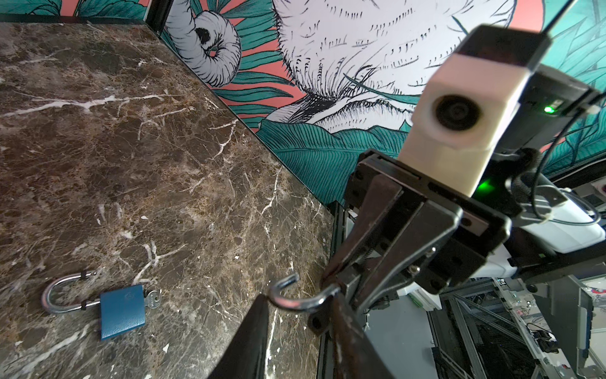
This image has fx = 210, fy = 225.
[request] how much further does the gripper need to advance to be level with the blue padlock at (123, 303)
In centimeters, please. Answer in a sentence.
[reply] Looking down the gripper's axis, the fingertips are behind the blue padlock at (123, 303) by 10.0 centimeters.
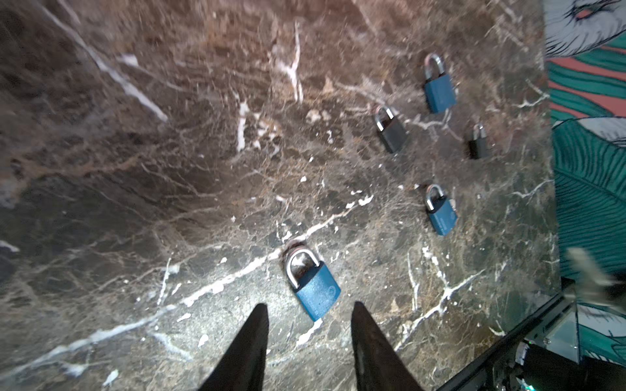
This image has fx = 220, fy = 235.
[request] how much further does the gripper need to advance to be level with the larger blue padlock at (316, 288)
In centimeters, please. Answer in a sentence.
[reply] Looking down the gripper's axis, the fingertips are behind the larger blue padlock at (316, 288) by 7.7 centimeters.
